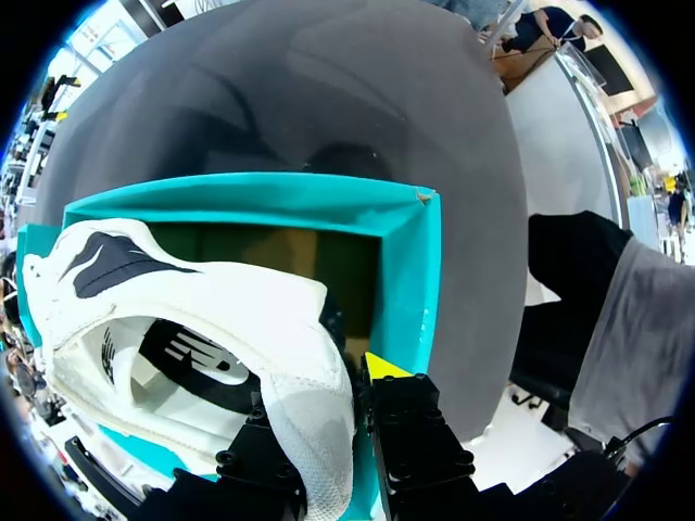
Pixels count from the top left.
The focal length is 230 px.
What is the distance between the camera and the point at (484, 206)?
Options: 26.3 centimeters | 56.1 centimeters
26.3 centimeters
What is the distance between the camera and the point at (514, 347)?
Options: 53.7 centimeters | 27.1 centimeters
27.1 centimeters
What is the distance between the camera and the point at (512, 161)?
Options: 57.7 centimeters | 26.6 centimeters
26.6 centimeters
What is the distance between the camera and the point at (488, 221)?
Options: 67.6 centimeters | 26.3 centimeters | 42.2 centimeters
26.3 centimeters
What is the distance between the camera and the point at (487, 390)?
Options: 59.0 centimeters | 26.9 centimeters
26.9 centimeters
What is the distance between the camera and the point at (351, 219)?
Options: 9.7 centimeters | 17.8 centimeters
17.8 centimeters
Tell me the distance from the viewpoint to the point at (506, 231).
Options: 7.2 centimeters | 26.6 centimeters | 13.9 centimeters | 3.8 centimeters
26.6 centimeters
